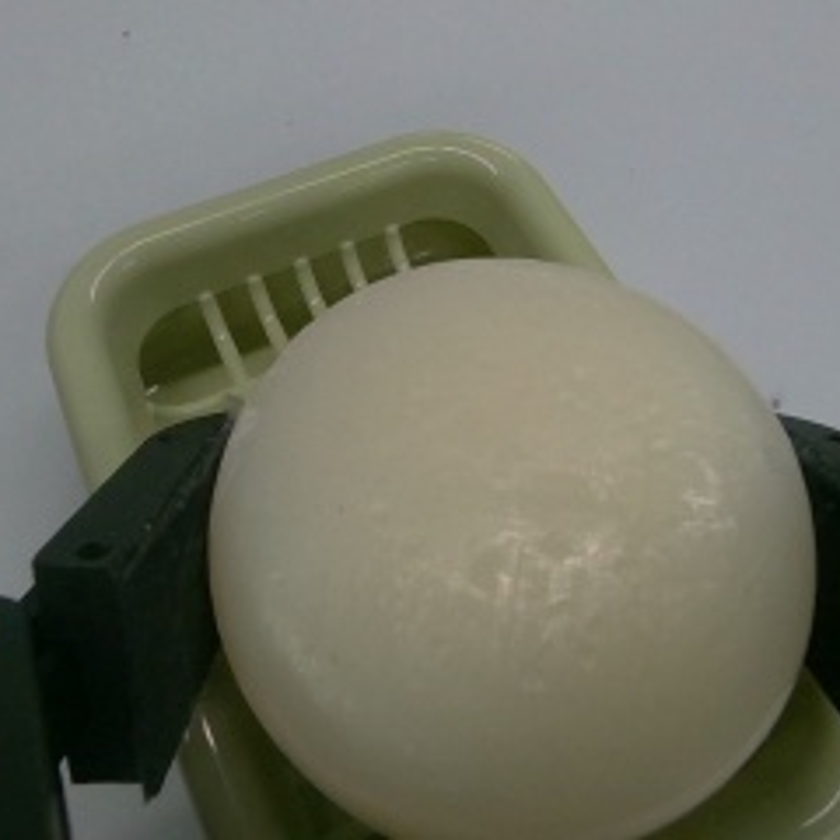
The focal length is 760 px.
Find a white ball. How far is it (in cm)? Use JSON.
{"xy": [512, 530], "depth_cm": 6.9}
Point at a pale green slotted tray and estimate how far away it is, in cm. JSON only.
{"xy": [187, 299], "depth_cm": 12.7}
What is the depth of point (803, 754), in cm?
8.2
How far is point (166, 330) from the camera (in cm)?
12.9
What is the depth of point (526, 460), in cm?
7.2
